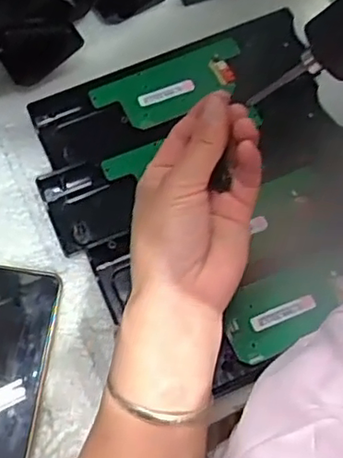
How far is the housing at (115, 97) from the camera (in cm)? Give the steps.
Edge pixels: (42, 143), (303, 45)
Real size ≈ 24.1 cm
Size in pixels = √((303 − 42)² + (143 − 45)²) = 279 px
Focal length ≈ 620 px
Distance = focal length × real size ÷ size in pixels = 620 × 24.1 ÷ 279 = 53.6 cm
